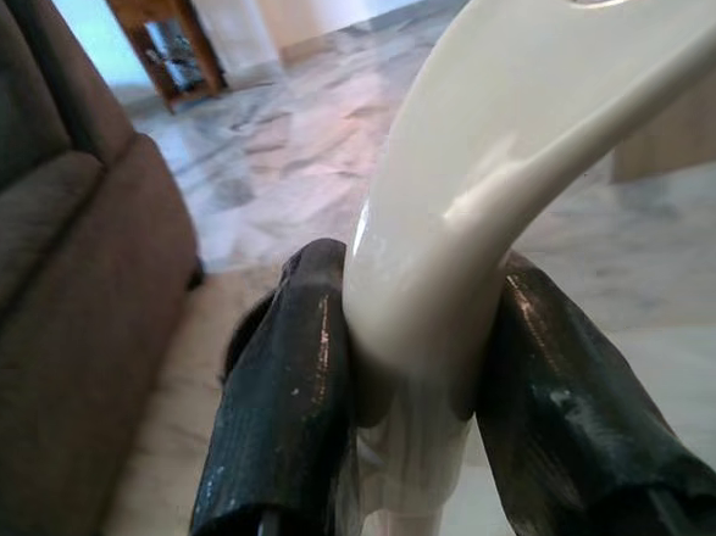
What's the depth to the spot at pixel <29, 506>? In millimetres, please. Just the number.
788
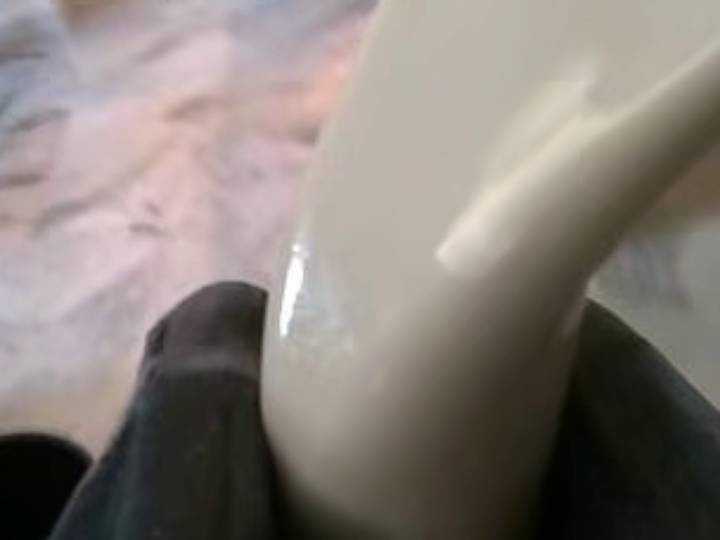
What's the depth to the spot at pixel <299, 481>? In millimetres, please. Just the number.
64
